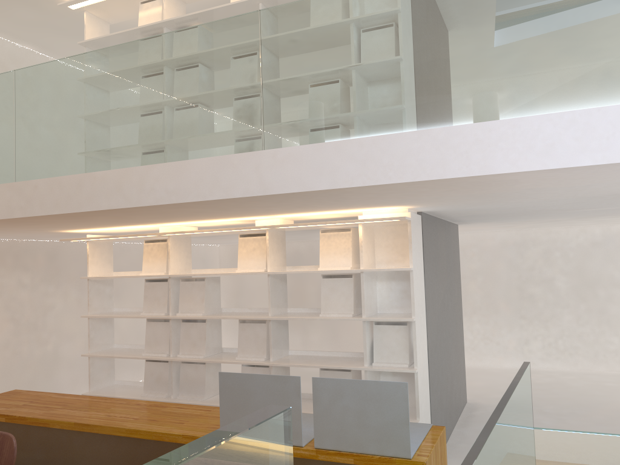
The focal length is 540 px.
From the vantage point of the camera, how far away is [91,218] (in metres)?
3.49

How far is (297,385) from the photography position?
2.57m

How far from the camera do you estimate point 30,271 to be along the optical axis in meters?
5.65

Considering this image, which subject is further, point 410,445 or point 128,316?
point 128,316

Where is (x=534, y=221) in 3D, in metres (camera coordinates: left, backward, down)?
(-2.34, -5.58, -0.11)

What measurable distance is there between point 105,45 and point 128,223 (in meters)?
1.84

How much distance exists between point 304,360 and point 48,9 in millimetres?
3931

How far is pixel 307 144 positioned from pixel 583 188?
4.82ft

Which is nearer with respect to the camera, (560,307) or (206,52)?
(206,52)

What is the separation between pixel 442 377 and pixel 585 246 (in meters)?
3.65

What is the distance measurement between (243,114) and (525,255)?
5.44 meters

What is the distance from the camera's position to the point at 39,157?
11.1 feet

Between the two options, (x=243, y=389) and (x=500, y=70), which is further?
(x=243, y=389)

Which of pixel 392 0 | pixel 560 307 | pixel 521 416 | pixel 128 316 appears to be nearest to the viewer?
pixel 521 416

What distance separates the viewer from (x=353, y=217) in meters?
4.14

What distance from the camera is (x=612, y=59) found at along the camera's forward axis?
2149 mm

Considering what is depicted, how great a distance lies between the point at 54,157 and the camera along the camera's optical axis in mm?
3343

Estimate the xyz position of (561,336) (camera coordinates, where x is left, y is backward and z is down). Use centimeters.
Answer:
(-324, -691, 134)

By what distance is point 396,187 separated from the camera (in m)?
2.53

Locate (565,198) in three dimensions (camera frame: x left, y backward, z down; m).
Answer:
(-1.58, -3.32, -0.21)

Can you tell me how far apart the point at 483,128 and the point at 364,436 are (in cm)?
145

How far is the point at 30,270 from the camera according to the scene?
5647 millimetres

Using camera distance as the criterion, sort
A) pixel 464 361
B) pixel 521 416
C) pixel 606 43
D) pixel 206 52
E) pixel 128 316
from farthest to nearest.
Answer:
pixel 464 361 → pixel 128 316 → pixel 206 52 → pixel 606 43 → pixel 521 416
